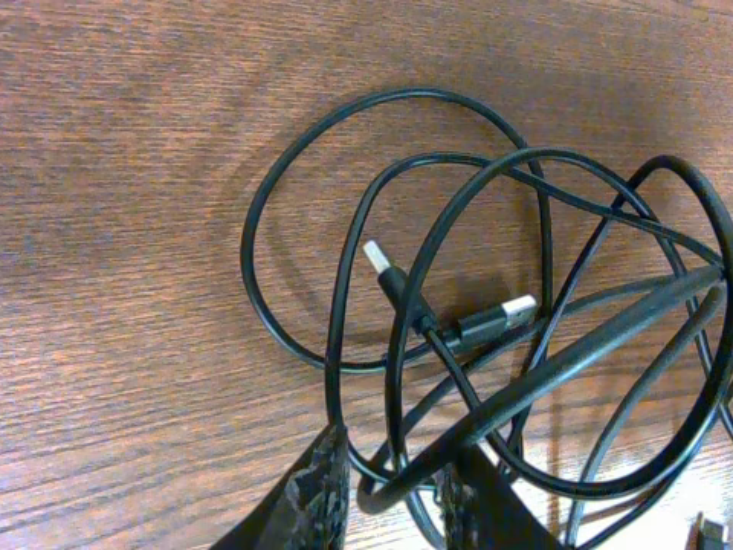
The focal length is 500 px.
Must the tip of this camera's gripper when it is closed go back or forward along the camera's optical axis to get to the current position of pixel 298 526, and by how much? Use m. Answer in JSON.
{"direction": "back", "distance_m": 0.035}

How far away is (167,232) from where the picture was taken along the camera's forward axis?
0.14 m

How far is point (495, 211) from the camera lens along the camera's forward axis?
0.557 feet

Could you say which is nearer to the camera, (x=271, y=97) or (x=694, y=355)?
(x=271, y=97)

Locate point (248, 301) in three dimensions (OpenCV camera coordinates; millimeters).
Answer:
(-34, 8, 149)

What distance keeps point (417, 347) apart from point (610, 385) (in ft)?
0.27

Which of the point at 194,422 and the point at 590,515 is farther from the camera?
the point at 590,515

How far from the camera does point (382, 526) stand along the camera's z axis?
0.16 metres

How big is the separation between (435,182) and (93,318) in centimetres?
10.8

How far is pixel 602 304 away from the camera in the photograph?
0.18 m

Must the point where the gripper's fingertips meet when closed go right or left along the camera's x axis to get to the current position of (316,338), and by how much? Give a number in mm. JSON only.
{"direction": "left", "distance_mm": 22}

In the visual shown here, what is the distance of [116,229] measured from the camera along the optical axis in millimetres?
139

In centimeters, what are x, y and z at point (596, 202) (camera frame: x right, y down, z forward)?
(8.7, -2.8, 18.1)

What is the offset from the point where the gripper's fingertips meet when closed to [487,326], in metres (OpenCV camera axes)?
(0.032, -0.017, 0.063)

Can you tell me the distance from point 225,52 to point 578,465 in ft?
0.61

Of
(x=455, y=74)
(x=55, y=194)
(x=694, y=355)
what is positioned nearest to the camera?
(x=55, y=194)

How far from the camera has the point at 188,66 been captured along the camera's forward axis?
5.63 inches

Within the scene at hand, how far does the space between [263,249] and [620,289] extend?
0.13 metres

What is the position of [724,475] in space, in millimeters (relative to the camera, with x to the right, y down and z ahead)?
(157, 88, 203)

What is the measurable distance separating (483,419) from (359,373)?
7.6 cm

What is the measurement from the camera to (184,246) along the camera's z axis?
0.472 feet

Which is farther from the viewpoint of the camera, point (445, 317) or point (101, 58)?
point (445, 317)

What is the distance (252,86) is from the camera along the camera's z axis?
0.485ft

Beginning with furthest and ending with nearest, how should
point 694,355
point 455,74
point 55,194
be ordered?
point 694,355, point 455,74, point 55,194

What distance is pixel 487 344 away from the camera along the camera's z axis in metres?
0.17

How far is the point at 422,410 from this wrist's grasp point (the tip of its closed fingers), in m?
0.07
